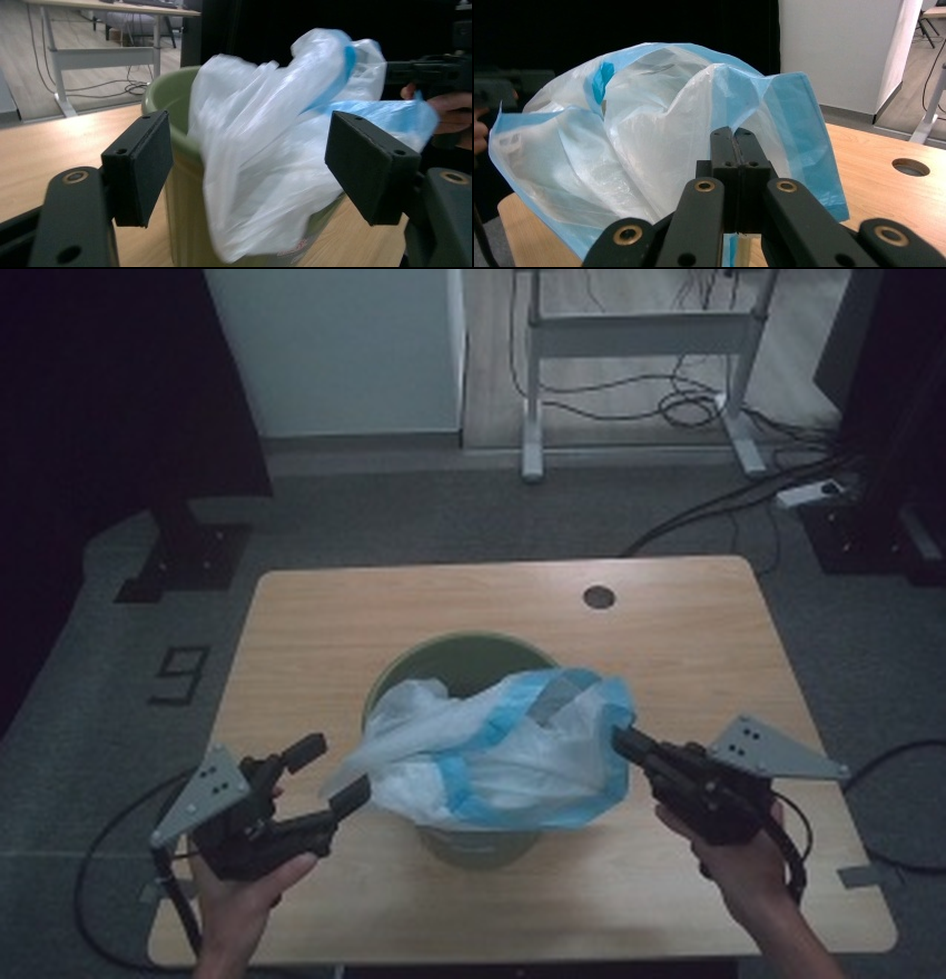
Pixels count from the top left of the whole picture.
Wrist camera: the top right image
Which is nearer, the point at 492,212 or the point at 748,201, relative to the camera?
the point at 748,201

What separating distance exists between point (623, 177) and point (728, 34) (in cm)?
159.7

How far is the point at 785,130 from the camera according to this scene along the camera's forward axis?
13.8cm

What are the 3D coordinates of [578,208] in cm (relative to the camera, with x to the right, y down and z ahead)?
(-7.7, 4.4, 14.2)

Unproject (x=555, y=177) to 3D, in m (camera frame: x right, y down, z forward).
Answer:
(-0.094, 0.027, 0.147)

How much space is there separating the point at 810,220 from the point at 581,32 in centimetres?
122.6

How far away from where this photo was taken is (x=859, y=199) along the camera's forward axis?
35.9cm

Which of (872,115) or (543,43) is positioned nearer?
(543,43)

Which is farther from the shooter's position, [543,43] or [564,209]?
[543,43]

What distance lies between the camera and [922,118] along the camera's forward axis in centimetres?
157.6

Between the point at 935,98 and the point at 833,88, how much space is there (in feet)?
1.85

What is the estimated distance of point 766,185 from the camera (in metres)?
0.08

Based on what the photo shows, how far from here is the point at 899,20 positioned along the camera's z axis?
1.39 m

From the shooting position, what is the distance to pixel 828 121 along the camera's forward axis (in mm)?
1730

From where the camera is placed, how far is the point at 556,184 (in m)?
0.15

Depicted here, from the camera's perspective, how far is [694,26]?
144.1cm

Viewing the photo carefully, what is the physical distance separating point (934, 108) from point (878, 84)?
340 millimetres
